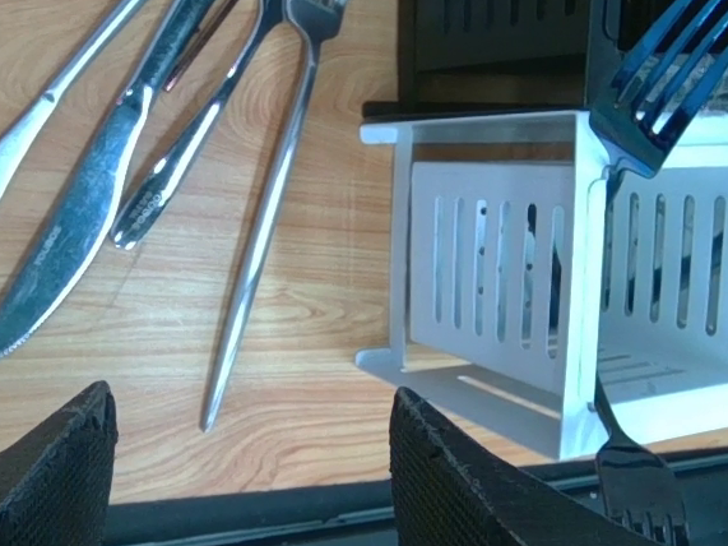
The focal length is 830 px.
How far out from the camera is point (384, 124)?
0.35m

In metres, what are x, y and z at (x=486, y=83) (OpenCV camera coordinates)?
(0.043, -0.068, 0.308)

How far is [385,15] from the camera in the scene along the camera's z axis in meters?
0.36

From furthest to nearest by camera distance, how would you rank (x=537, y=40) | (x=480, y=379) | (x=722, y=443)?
(x=722, y=443) → (x=480, y=379) → (x=537, y=40)

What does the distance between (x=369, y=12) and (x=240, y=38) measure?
60mm

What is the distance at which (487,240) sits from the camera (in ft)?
1.01

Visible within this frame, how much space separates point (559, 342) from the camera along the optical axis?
0.877 ft

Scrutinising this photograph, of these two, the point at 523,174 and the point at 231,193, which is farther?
the point at 231,193

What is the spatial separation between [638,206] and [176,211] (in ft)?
0.61

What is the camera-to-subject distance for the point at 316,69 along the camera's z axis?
34.0 cm

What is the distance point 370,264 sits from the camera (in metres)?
0.38

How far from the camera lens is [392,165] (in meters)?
0.37

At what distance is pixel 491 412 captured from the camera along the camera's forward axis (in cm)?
30.5

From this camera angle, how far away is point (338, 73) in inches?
13.94

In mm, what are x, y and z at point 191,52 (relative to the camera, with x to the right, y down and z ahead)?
(-67, -85, 318)

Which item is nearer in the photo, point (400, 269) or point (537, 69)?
point (537, 69)

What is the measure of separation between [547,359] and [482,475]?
0.18 m

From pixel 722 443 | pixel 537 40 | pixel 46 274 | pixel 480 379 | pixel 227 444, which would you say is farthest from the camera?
pixel 722 443

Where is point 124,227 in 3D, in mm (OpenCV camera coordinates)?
(-94, -18, 314)

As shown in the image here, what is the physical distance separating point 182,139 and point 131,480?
14.2 cm

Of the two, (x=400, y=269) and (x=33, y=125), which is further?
(x=400, y=269)

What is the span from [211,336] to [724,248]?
0.20 metres

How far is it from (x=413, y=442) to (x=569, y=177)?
0.542ft
